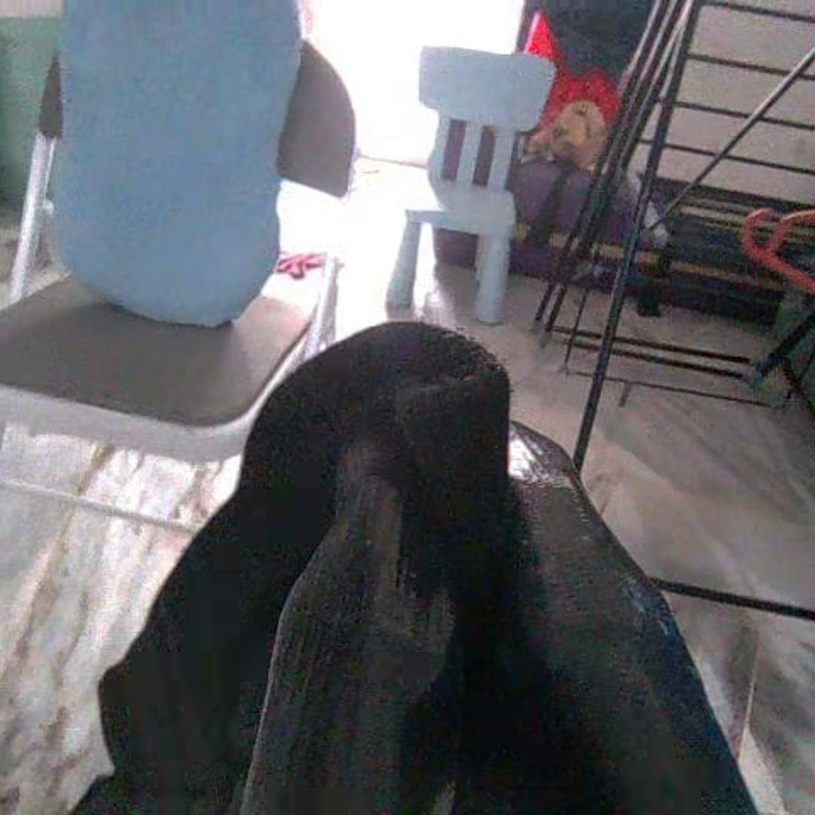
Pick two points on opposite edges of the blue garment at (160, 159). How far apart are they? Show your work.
Actual size ≈ 26.5 cm
Opposite edges: (59, 155), (276, 164)
Apparent size = √((276 - 59)² + (164 - 155)²) = 217 px
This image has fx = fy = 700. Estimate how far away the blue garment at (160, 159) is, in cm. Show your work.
Depth = focal length × actual size / apparent size = 700 × 26.5 / 217 = 85.5 cm
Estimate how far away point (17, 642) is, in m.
0.95
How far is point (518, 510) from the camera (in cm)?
7.0
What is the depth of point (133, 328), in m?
0.87
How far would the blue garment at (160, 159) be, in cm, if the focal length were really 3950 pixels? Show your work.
Depth = focal length × actual size / apparent size = 3950 × 26.5 / 217 = 482.4 cm
